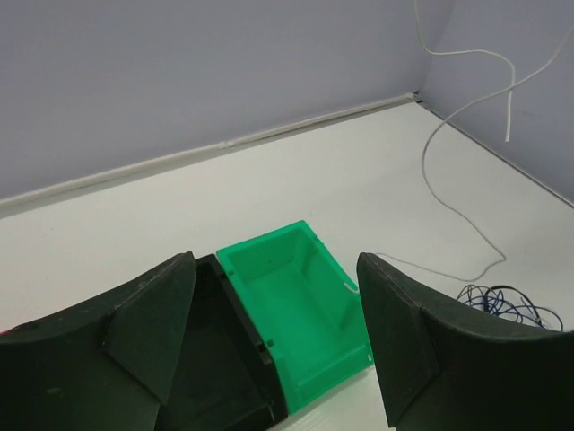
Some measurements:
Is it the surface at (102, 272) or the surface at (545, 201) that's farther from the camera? the surface at (545, 201)
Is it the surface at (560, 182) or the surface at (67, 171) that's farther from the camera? the surface at (560, 182)
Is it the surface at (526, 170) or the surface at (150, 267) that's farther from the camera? the surface at (526, 170)
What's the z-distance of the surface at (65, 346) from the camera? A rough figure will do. approx. 0.06 m
